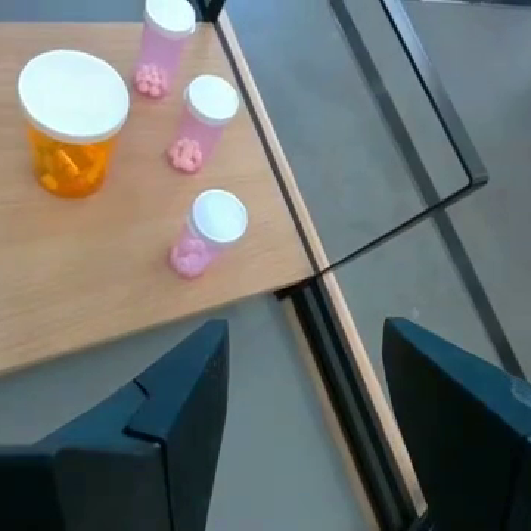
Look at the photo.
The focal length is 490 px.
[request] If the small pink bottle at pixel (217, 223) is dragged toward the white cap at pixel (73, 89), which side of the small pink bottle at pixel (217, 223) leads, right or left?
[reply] left
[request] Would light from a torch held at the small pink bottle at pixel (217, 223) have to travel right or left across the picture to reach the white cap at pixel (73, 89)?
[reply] left
